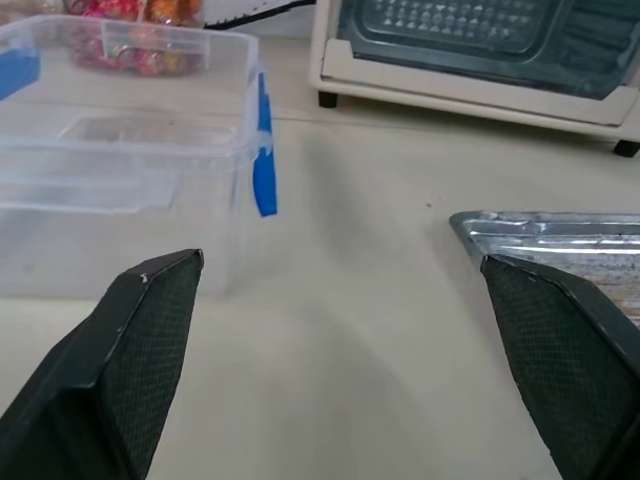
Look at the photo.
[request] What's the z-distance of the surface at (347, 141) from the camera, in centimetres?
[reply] ~32.7 centimetres
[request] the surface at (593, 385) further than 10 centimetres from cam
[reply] no
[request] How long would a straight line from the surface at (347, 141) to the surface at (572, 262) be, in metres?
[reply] ~0.181 metres
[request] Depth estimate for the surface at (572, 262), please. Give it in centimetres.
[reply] ~21.3 centimetres
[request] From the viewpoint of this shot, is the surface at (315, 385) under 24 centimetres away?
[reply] yes
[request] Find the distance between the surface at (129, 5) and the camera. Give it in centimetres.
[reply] ~36.4 centimetres
